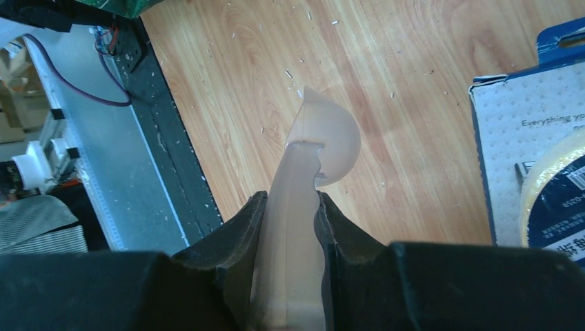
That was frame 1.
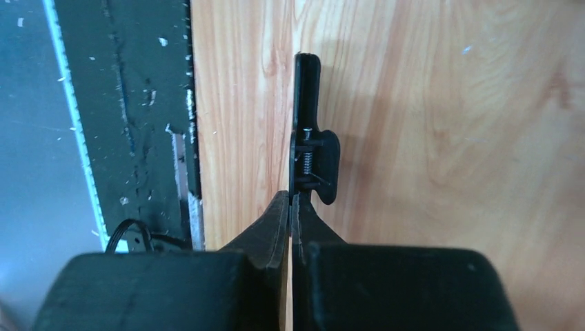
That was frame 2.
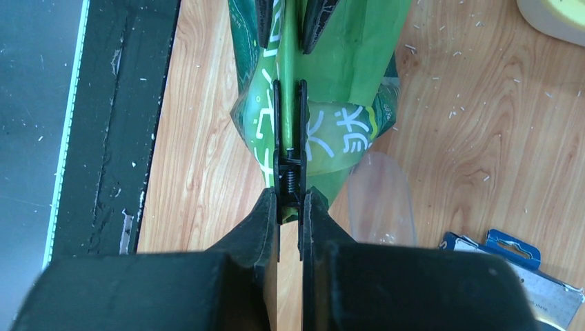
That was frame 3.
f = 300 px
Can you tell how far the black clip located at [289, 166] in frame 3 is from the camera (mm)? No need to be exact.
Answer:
Approximately 142 mm.
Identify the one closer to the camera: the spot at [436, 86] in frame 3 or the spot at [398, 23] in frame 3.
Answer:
The spot at [398, 23] in frame 3.
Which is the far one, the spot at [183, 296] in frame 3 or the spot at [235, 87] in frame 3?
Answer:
The spot at [235, 87] in frame 3.
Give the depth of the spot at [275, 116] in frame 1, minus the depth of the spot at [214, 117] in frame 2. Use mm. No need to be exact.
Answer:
107 mm.
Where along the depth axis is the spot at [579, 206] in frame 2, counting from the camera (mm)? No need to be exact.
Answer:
Approximately 149 mm.
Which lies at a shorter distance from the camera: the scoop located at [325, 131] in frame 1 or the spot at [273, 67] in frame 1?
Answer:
The scoop located at [325, 131] in frame 1.
